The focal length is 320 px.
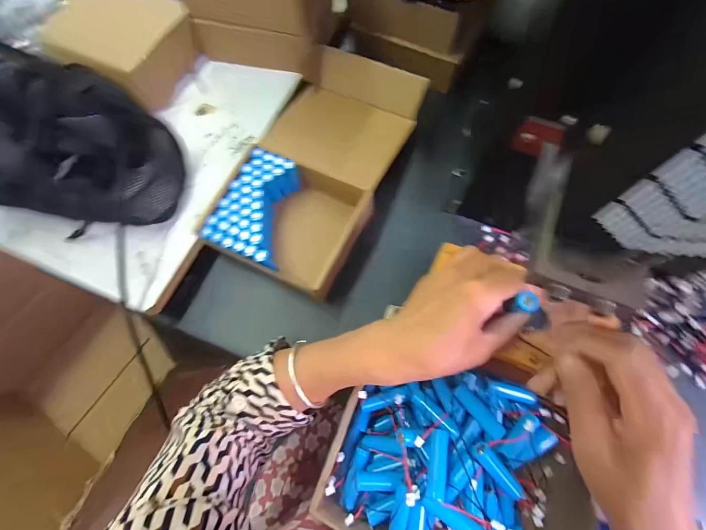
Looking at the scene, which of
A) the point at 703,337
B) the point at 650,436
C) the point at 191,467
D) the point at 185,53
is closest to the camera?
the point at 650,436

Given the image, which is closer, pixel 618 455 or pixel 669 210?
pixel 669 210

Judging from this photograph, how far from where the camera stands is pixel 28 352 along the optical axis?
0.543 metres

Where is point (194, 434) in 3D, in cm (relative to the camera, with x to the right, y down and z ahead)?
(-12.1, 12.9, 24.7)

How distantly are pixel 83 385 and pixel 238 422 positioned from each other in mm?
499

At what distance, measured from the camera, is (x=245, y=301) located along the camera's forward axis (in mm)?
437

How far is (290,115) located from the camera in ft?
1.437

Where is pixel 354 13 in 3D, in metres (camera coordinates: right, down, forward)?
(0.003, -0.342, 0.432)

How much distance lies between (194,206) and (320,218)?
0.501 ft

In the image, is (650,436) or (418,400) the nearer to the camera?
(650,436)

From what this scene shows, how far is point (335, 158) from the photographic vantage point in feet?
1.290

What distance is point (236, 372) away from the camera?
291mm

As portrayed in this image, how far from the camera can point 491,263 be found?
24.0 centimetres

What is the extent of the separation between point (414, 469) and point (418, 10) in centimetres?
49.6

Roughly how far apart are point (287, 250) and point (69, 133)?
10.23 inches

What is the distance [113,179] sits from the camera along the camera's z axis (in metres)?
0.362

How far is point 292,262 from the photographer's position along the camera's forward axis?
0.397 metres

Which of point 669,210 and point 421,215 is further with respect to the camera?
point 421,215

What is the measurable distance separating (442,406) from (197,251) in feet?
1.034

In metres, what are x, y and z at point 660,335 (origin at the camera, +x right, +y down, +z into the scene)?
(0.329, 0.075, 0.339)

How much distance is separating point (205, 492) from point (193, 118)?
42.7 cm

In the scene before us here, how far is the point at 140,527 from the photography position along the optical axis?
18.5cm

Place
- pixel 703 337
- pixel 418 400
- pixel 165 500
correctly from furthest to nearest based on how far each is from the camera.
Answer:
pixel 703 337 → pixel 418 400 → pixel 165 500
